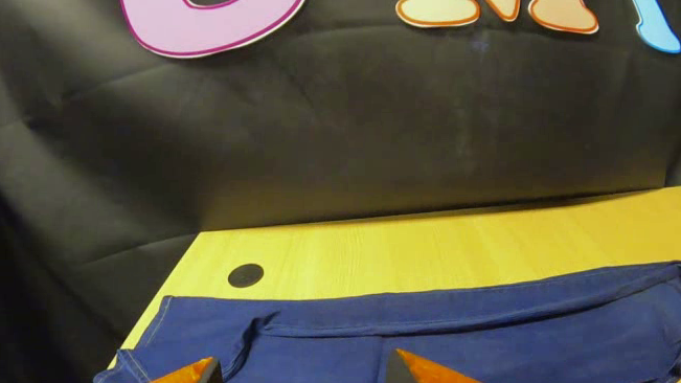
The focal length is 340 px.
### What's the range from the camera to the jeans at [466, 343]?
29.5 cm

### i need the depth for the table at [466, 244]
45.1 cm

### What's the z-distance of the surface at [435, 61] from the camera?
38.2 cm

